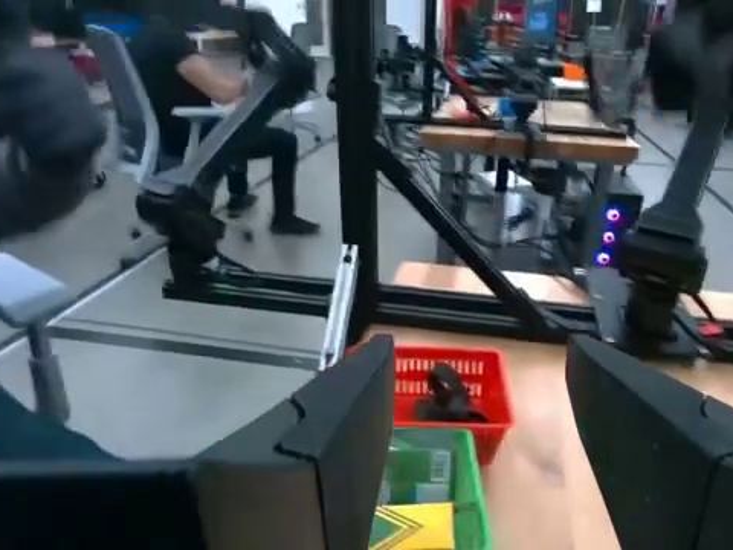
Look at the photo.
> To push the red basket located at column 478, row 364 off the nearer of the photo's left and right edges, which side of it do I poke, right or left?
left
> Would a person facing the camera need to reach to their right to get the red basket located at column 478, row 364?
no
